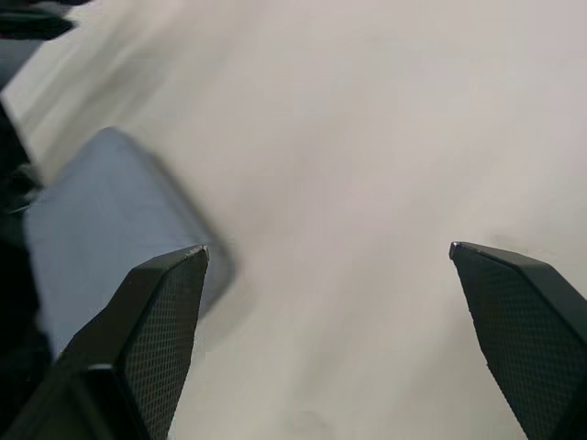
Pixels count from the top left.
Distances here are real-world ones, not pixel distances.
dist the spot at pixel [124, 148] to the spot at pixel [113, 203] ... 52 mm
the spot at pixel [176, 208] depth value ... 245 mm
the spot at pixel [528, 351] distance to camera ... 68 mm
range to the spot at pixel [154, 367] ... 65 mm
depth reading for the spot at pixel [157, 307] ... 66 mm
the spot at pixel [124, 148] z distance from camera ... 298 mm
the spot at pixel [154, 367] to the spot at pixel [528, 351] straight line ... 70 mm
